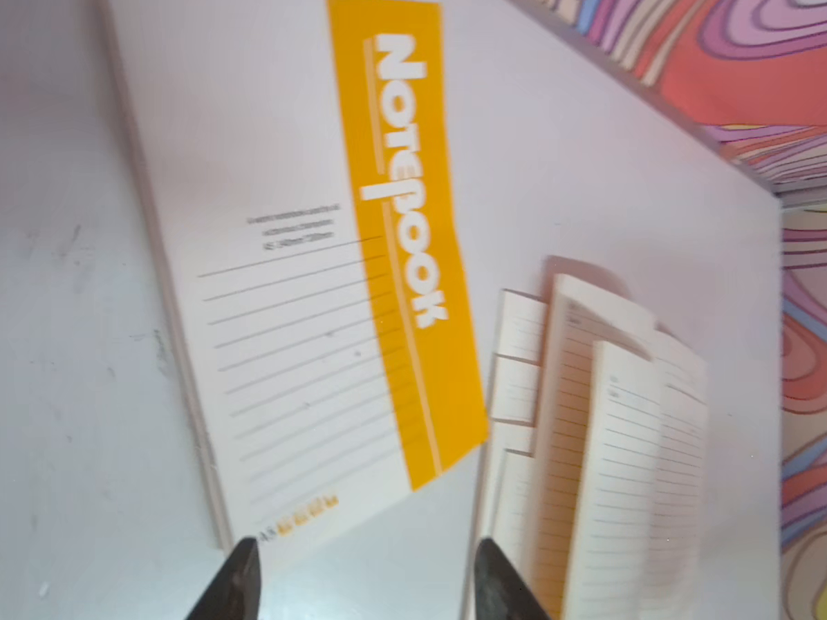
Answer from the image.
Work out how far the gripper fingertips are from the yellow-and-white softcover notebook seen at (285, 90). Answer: 170 millimeters
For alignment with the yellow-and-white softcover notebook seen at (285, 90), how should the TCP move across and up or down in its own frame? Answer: left by 33 millimeters and up by 75 millimeters
